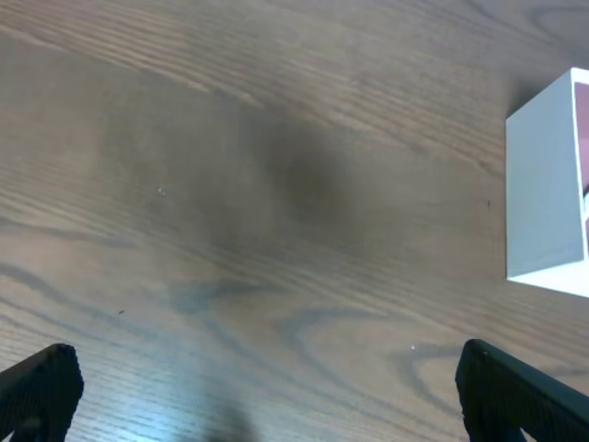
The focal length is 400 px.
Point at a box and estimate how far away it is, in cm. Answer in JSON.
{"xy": [579, 258], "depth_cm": 31.3}
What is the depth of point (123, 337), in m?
0.341
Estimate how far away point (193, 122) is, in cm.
40.9
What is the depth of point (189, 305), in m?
0.355
